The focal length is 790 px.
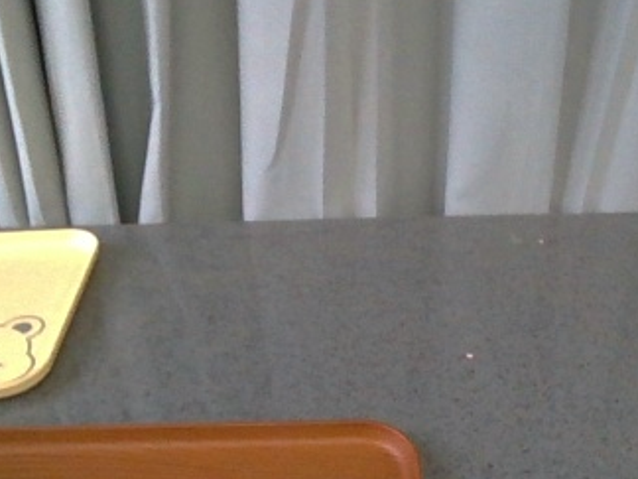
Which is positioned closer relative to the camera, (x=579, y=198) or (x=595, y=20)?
(x=595, y=20)

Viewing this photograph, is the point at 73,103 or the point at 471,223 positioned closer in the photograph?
the point at 73,103

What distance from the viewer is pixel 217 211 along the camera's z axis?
2.434ft

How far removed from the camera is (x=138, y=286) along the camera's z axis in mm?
627

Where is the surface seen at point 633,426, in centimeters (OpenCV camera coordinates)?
(19.2, 11.4, 46.3)

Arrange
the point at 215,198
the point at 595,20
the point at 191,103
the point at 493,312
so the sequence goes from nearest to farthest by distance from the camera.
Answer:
the point at 493,312
the point at 595,20
the point at 191,103
the point at 215,198

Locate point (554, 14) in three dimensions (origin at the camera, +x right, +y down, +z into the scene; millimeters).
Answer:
(180, -170, 619)

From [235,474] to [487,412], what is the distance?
161 mm

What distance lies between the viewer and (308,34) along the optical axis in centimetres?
63.7

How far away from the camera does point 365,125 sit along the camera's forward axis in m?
0.69

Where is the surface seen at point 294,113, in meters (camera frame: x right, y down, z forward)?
(-0.020, -0.104, 0.677)

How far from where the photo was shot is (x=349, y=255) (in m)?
0.67

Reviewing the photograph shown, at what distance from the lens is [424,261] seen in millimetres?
655

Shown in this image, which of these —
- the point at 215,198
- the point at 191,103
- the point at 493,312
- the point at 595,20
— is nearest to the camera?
the point at 493,312

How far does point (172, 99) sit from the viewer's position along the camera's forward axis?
68.1 centimetres

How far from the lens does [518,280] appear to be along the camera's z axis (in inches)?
24.51

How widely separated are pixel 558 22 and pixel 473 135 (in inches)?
4.39

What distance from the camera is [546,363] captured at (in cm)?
52.3

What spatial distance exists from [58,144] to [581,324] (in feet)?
1.52

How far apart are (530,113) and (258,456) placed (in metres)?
0.38

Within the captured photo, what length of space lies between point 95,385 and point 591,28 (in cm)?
46.6

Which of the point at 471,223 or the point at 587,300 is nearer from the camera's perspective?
the point at 587,300

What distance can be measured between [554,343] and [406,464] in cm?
17.1
